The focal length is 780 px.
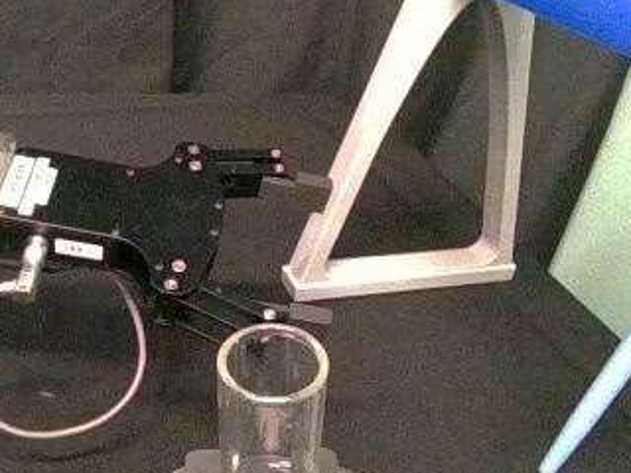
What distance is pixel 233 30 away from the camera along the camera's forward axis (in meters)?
0.779

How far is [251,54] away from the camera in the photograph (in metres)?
0.799

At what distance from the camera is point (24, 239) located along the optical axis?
323 millimetres

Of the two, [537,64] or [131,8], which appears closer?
[131,8]

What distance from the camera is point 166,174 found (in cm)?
35.0

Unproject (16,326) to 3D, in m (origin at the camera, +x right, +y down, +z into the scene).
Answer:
(-0.171, 0.052, 0.428)

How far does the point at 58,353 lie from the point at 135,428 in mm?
70

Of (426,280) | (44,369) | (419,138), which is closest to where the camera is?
(44,369)

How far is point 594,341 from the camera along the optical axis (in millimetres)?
523

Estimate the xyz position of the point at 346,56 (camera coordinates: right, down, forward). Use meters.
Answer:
(0.030, -0.190, 0.825)

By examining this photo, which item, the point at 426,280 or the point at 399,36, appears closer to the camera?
the point at 399,36

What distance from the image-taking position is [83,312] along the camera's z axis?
1.475 feet

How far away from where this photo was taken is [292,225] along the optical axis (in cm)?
57.8

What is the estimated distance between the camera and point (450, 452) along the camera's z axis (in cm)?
41.9

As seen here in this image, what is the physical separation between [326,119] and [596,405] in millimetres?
525

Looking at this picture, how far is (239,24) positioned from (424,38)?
0.383 m

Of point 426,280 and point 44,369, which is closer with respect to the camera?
point 44,369

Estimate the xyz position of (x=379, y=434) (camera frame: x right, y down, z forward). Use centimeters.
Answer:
(3.3, 10.5, 42.2)

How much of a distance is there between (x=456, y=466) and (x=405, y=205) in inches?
10.68

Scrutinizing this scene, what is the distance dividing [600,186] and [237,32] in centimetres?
44.6

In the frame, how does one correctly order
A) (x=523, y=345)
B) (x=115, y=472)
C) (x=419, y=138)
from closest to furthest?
(x=115, y=472)
(x=523, y=345)
(x=419, y=138)

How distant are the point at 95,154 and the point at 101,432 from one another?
32.7 cm

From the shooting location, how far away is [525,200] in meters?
0.941
